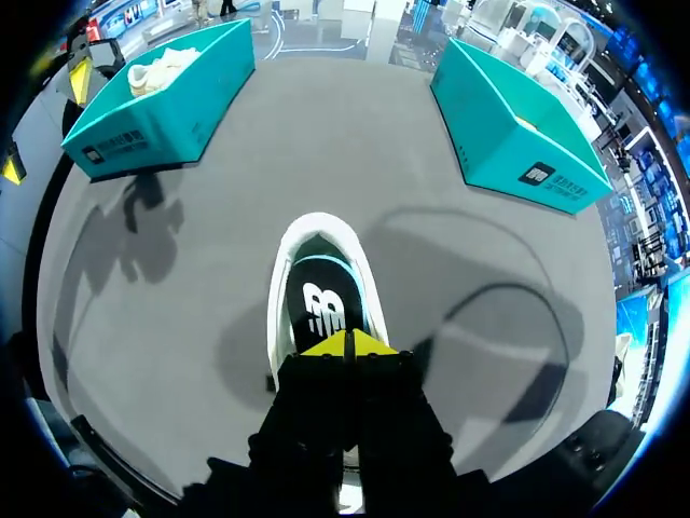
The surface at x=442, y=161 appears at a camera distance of 0.318 m.
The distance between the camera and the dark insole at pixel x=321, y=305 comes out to 0.155 m.
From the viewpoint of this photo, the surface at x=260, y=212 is 0.257 m away.
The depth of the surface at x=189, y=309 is 0.209 m.
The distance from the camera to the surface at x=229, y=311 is 0.216 m.
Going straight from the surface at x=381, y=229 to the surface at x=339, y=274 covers 0.131 m.
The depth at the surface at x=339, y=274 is 0.150 m.
